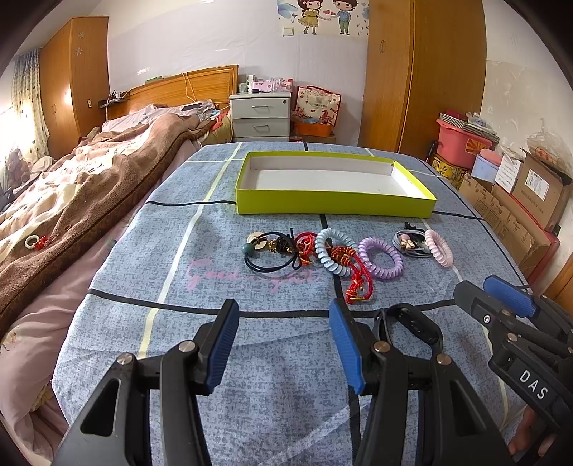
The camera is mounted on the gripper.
From the look of it, the bed cover at (251, 376) is 12.8 cm from the camera.
Seen from the camera, the spot at (226, 147) lies at a depth of 47.0 cm.
The green box at (333, 206) lies at roughly 25.8 cm from the camera.
